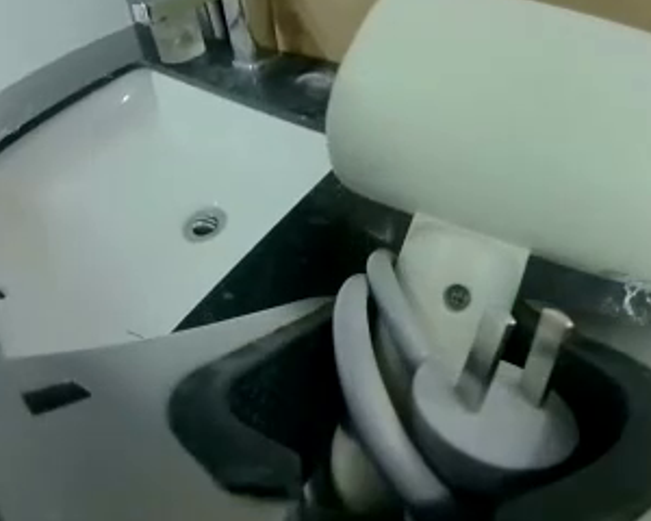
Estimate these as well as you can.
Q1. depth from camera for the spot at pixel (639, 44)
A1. 3.7 centimetres.

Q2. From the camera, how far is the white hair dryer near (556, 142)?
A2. 4.9 centimetres.

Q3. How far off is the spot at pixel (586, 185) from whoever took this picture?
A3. 4.9 centimetres.

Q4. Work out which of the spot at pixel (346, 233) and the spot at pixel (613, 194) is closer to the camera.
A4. The spot at pixel (613, 194).

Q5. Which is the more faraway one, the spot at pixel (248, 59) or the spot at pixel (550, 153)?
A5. The spot at pixel (248, 59).

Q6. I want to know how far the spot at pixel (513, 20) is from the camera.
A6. 4.8 centimetres.

